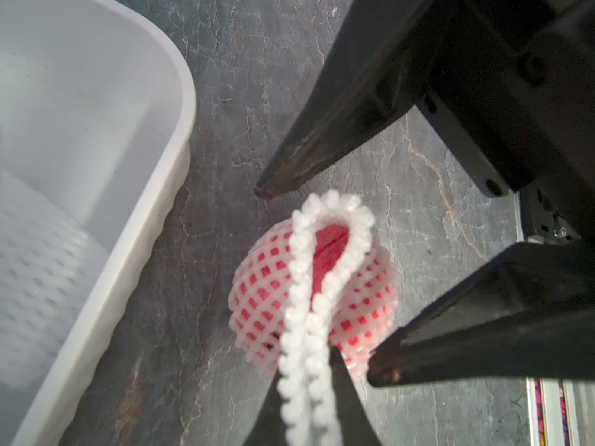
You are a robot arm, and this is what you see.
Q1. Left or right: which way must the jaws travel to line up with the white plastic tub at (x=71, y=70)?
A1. left

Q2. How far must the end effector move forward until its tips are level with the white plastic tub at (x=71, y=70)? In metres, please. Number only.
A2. 0.118

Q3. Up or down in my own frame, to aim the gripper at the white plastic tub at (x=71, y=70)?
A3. up

